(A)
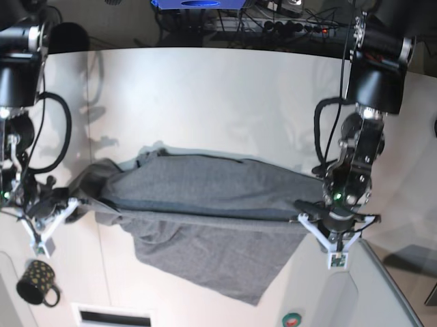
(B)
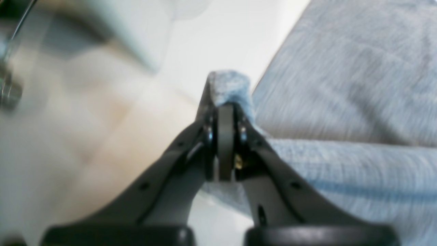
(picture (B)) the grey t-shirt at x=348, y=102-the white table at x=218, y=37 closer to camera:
The grey t-shirt
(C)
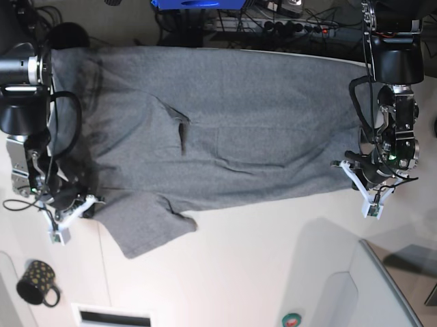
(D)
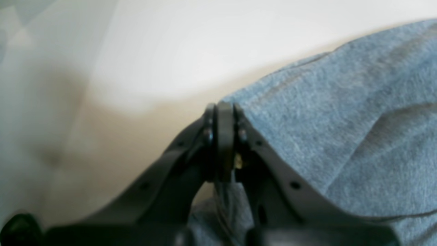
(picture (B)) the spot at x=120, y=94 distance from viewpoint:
28.5 cm
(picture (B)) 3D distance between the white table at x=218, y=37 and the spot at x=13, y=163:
40.4 cm
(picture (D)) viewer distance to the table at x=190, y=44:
18.3 cm
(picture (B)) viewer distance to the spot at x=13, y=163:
30.9 cm
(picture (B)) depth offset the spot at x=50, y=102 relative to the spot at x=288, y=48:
7.5 cm
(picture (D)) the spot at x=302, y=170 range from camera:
15.2 cm
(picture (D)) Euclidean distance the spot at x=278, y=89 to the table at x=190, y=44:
9.7 cm
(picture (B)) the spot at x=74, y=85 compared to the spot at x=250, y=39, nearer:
The spot at x=250, y=39
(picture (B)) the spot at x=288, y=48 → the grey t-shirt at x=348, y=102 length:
9.9 cm
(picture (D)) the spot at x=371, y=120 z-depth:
15.0 cm
